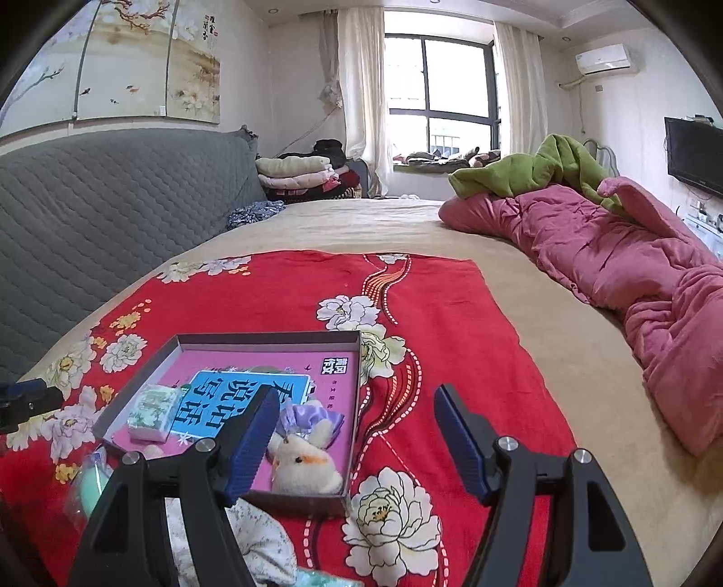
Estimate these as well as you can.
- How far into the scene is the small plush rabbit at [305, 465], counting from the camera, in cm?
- I'd estimate 18.2 cm.
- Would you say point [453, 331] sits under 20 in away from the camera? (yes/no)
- Yes
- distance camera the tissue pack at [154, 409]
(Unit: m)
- Its depth is about 0.236 m.
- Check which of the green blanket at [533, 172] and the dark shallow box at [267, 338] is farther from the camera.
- The green blanket sits farther back.
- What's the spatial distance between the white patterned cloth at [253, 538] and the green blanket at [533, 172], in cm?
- I get 111.5 cm.
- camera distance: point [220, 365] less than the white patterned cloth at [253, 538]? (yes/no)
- No
